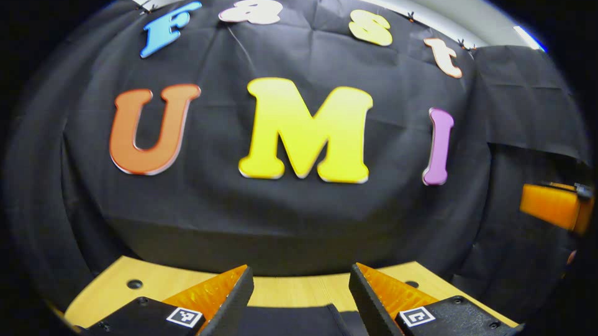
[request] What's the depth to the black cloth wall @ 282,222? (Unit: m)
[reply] 0.491 metres
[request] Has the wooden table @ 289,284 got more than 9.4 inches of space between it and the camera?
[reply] yes
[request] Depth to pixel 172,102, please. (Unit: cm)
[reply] 43.3 centimetres
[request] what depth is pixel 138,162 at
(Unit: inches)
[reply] 16.4 inches
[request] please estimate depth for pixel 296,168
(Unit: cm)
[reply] 49.6 centimetres
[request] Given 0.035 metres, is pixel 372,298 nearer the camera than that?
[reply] no
